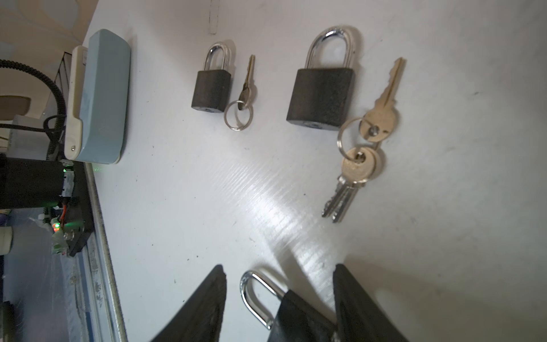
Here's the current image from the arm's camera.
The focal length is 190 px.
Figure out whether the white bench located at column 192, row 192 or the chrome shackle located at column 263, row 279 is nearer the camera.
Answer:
the chrome shackle
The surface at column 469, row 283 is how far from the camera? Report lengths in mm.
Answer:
approximately 75 millimetres
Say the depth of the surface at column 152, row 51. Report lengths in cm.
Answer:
approximately 22.3 centimetres
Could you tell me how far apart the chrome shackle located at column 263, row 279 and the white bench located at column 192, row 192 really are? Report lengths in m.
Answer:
approximately 0.089 metres
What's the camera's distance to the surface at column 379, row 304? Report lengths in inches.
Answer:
approximately 3.5 inches
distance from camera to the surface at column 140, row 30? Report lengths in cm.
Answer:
approximately 24.6 centimetres
